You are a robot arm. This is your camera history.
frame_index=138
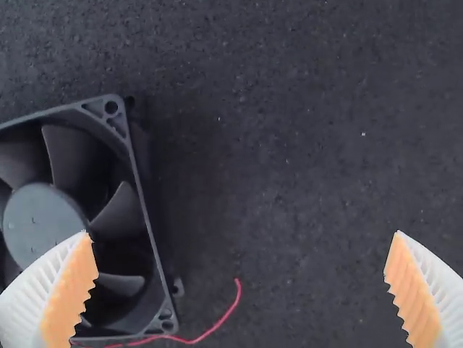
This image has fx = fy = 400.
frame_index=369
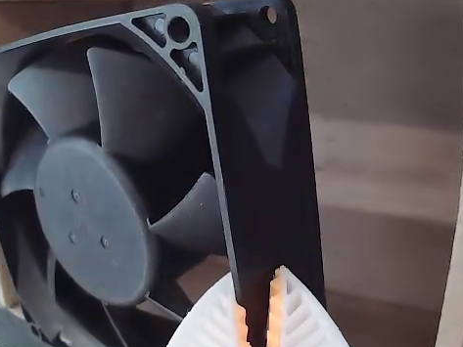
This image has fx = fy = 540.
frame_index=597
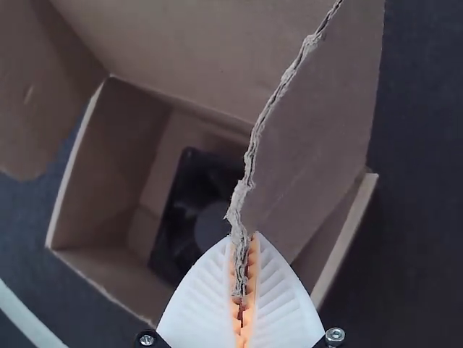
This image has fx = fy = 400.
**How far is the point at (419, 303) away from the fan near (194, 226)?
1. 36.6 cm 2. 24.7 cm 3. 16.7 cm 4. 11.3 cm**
3.

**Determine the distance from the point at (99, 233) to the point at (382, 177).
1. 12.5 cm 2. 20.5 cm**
2.

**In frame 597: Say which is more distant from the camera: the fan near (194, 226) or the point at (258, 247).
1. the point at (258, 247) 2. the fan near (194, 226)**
2.

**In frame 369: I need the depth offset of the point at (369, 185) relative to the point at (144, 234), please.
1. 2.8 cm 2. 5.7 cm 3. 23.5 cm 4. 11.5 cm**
2.

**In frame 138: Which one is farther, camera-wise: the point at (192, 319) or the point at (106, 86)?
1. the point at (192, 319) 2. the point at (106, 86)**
1.

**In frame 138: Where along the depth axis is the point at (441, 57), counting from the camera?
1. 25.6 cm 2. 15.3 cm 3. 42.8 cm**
2.

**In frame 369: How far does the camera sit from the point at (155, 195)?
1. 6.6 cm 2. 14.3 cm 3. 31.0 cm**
2.

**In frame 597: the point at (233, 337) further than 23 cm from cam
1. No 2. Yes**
1.

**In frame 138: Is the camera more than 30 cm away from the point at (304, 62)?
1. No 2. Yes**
1.

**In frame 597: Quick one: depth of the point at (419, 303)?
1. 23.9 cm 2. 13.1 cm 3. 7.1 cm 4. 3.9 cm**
1.

